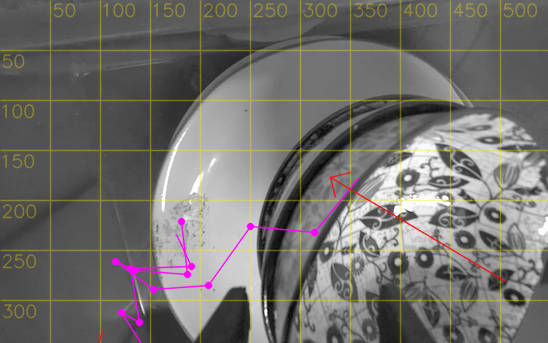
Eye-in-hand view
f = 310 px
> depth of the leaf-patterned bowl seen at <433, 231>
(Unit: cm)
14.9 cm.
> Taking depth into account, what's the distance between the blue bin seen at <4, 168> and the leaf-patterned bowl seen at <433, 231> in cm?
18.9 cm.
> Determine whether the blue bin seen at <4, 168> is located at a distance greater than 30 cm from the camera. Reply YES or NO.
NO.
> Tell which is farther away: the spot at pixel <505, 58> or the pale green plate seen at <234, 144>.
The spot at pixel <505, 58>.
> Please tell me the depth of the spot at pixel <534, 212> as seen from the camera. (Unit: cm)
11.6 cm.
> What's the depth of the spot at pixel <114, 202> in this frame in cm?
21.5 cm.
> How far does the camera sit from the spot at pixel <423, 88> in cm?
15.6 cm.
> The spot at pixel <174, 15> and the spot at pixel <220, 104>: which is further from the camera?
The spot at pixel <220, 104>.
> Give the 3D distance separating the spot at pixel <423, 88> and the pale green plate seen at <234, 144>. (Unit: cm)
10.7 cm.
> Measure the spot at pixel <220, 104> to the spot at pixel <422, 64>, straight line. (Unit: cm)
10.8 cm.
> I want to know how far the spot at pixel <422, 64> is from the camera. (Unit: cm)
15.3 cm.
